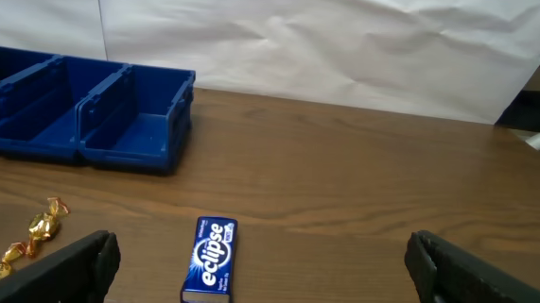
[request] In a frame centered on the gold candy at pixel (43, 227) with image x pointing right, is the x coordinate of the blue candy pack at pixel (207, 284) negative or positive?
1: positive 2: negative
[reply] 1
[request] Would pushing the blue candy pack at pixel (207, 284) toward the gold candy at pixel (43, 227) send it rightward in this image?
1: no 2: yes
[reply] 1
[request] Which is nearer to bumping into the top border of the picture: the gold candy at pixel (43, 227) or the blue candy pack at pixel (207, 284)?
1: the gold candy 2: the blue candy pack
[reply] 1
